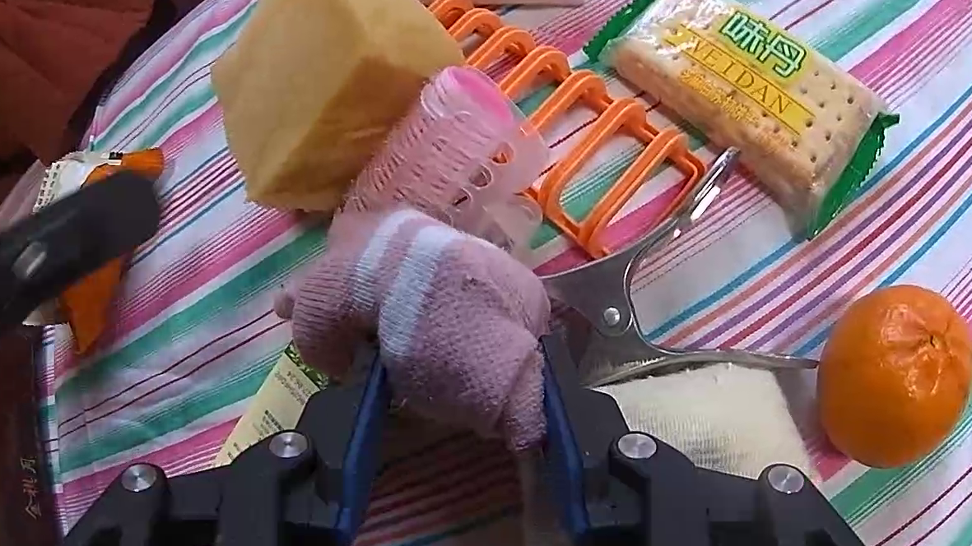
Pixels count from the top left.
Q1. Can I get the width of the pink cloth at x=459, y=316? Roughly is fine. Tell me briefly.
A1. Measured across, the pink cloth at x=459, y=316 comes to 0.04 m.

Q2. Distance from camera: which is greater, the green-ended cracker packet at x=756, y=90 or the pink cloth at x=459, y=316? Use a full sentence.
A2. From the camera's viewpoint, the farther of the green-ended cracker packet at x=756, y=90 and the pink cloth at x=459, y=316 is the green-ended cracker packet.

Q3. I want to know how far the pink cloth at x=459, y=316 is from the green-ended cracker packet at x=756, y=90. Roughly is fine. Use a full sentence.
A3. The distance separating the pink cloth at x=459, y=316 and the green-ended cracker packet at x=756, y=90 is roughly 0.12 m.

